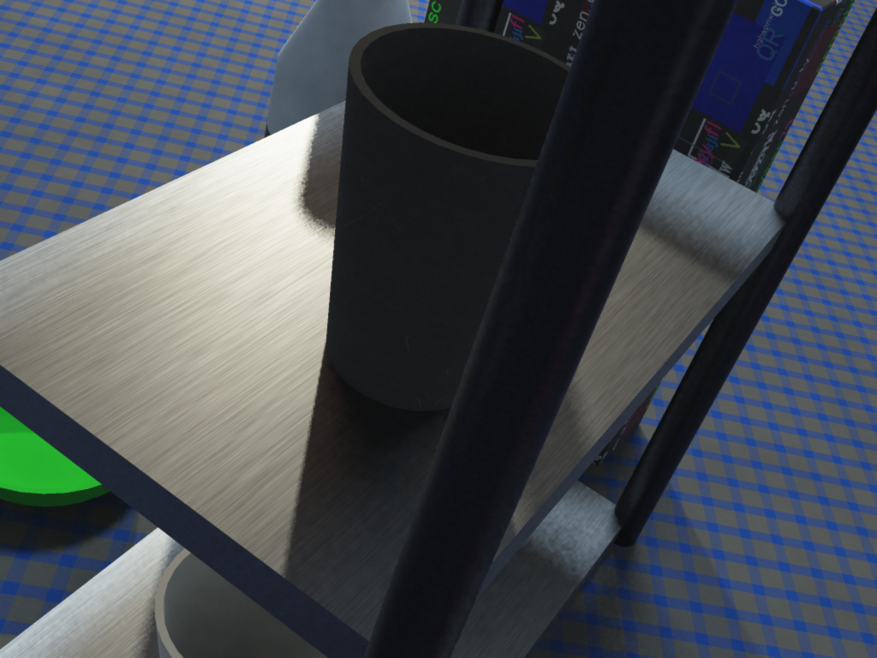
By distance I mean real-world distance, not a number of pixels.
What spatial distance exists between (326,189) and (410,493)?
14.6cm

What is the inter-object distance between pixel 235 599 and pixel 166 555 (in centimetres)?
7.6

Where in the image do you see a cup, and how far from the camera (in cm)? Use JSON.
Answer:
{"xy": [429, 200], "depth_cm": 27.2}

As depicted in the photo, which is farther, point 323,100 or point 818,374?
point 818,374

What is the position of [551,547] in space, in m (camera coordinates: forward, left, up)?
(0.577, -0.059, -0.114)

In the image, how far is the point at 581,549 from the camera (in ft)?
1.905

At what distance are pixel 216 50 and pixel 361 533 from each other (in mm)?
725

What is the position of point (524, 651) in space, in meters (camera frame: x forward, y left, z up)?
(0.523, -0.041, -0.153)

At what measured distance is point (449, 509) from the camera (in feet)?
0.698

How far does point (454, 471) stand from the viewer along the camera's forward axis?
0.208 meters

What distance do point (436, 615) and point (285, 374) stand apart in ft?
0.375

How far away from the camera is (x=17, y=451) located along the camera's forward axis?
555mm

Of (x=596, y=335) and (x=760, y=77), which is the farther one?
(x=760, y=77)

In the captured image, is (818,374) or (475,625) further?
(818,374)

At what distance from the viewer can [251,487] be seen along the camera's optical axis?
11.44 inches

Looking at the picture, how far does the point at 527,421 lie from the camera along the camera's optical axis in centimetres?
19.6

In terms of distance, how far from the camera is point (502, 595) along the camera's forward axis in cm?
54.5

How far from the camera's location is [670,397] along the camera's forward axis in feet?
2.373
